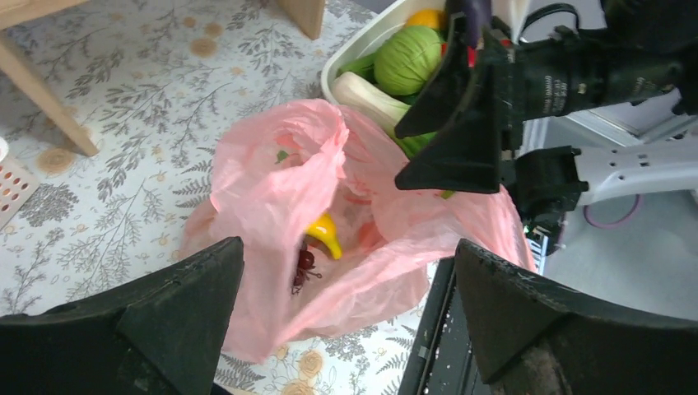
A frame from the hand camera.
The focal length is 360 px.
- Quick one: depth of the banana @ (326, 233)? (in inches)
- 17.3in
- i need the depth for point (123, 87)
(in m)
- 0.505m
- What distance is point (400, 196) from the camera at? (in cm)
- 37.9cm
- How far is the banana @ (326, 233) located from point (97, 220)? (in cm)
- 28.5cm
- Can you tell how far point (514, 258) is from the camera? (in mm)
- 273mm
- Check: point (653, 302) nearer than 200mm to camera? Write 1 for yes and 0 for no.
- 0
